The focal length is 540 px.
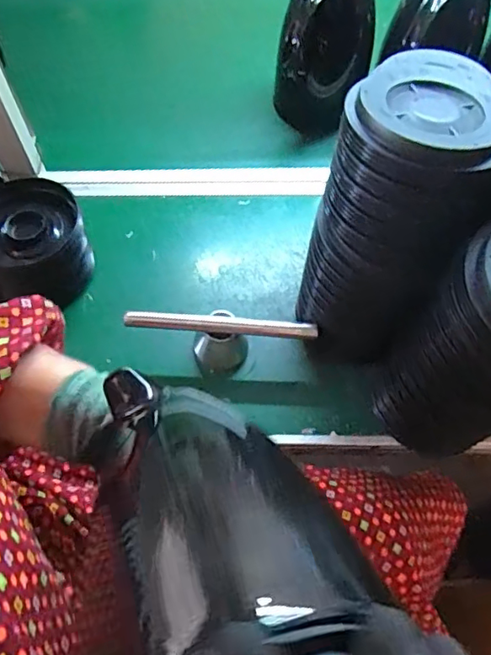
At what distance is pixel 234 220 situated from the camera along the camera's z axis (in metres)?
0.703

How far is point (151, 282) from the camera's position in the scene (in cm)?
66.2

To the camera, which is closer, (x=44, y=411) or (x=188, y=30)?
(x=44, y=411)

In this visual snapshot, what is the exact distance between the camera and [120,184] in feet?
2.380

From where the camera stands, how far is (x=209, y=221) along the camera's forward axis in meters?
0.702

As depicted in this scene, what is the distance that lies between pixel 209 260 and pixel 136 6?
645 millimetres

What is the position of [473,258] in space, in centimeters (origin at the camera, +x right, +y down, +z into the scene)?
(16.2, -5.0, 39.0)

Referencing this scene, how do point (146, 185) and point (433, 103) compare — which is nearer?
point (433, 103)

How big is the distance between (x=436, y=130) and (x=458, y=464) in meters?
0.668

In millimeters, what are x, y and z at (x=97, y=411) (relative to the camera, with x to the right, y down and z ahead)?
(-96, 54, 347)

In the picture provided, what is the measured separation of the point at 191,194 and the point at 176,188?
0.073ft

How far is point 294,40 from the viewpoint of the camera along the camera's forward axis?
0.644m

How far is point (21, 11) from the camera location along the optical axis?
920 millimetres

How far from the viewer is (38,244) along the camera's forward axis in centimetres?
58.5

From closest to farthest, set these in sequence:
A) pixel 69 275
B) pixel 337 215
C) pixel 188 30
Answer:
1. pixel 337 215
2. pixel 69 275
3. pixel 188 30

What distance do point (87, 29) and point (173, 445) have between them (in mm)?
953

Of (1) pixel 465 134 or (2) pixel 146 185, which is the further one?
(2) pixel 146 185

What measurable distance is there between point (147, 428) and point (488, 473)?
72.7 cm

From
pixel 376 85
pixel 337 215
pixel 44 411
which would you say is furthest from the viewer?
pixel 337 215

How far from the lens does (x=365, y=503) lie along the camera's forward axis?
46.2cm

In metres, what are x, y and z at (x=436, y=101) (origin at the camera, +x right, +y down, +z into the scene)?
(0.141, -0.168, 0.399)

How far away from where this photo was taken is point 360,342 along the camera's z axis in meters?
0.597

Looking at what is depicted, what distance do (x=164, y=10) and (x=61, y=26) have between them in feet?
0.649
